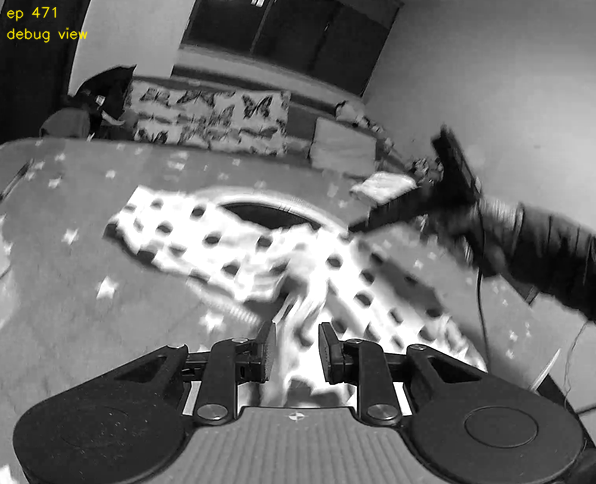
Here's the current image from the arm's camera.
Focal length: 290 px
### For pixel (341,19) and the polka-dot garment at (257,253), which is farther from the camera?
Pixel (341,19)

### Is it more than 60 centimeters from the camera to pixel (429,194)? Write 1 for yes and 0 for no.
0

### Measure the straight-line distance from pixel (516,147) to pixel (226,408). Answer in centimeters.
Approx. 226.0 centimeters

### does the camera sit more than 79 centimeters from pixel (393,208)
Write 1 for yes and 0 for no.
0

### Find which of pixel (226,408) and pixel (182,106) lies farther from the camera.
Pixel (182,106)

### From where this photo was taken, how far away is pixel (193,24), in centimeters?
Approx. 194.3 centimeters

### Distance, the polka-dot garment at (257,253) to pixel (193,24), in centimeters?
Approx. 270.1 centimeters

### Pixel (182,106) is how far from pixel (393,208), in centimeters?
Approx. 175.7 centimeters

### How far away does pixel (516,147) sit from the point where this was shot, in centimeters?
Approx. 153.4 centimeters

